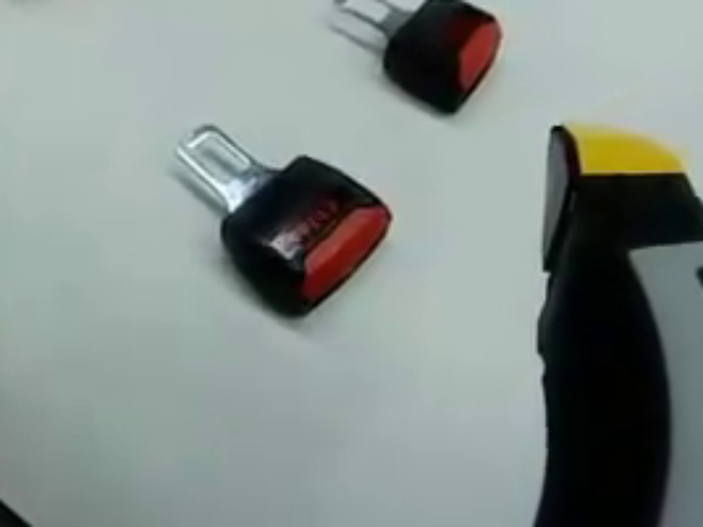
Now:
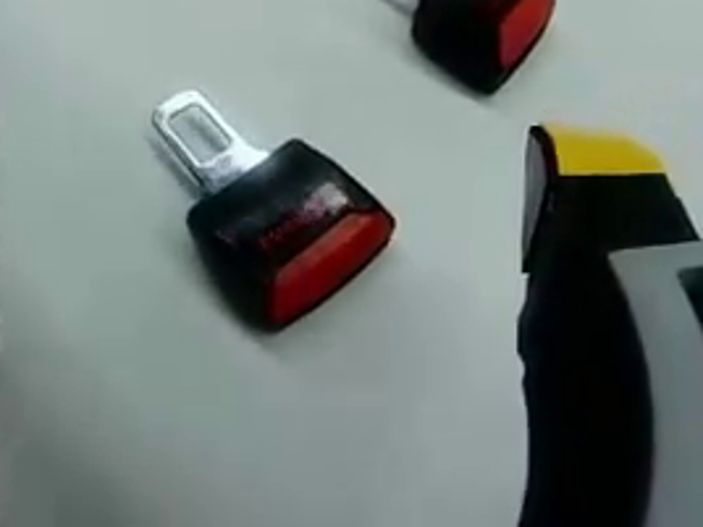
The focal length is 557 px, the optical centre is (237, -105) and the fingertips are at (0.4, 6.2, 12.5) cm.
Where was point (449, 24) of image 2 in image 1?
[415, 59]
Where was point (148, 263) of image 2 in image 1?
[184, 270]
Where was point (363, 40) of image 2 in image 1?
[341, 75]
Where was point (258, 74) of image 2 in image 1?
[257, 108]
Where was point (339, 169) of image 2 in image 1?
[345, 176]
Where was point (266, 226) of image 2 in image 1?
[291, 225]
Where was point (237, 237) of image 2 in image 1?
[267, 239]
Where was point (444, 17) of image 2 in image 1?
[410, 53]
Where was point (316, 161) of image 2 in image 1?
[324, 171]
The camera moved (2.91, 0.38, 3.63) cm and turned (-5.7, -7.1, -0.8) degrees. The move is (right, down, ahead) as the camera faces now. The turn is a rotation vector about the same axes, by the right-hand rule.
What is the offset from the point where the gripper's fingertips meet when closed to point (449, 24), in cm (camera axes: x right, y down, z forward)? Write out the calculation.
Match in image 1: (415, 59)
Lens distortion: significant, but it mostly cancels in the depth
Without the rotation = (415, 59) rotated by (5.7, 7.1, 0.8) degrees = (487, 10)
Shift in x = 487 - 449 = 38 px
Pixels from centre = 487 - 237 = 250 px
Depth = (focal length * move right - pixels from centre * move ahead) / shift = (557 * 2.91 - 250 * 3.63) / 38 = (1620.87 - 907.5) / 38 = 713.37 / 38 = 18.8 cm
Right of the camera ≈ 7.7 cm
Down from the camera ≈ 4.7 cm
Offset = (right, down, depth) - fingertips = (7.7, 4.7, 18.8) - (0.4, 6.2, 12.5) = (7.3, -1.5, 6.3) cm
Between the fingers? no
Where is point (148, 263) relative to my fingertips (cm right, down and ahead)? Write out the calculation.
Match in image 1: (184, 270)
Lens distortion: significant, but it mostly cancels in the depth
Without the rotation = (184, 270) rotated by (5.7, 7.1, 0.8) degrees = (250, 193)
Shift in x = 250 - 148 = 102 px
Pixels from centre = 250 - 237 = 13 px
Depth = (focal length * move right - pixels from centre * move ahead) / shift = (557 * 2.91 - 13 * 3.63) / 102 = (1620.87 - 47.19) / 102 = 1573.68 / 102 = 15.4 cm
Right of the camera ≈ -3.0 cm
Down from the camera ≈ 12.3 cm
Offset = (right, down, depth) - fingertips = (-3.0, 12.3, 15.4) - (0.4, 6.2, 12.5) = (-3.4, 6.1, 2.9) cm
Between the fingers? no
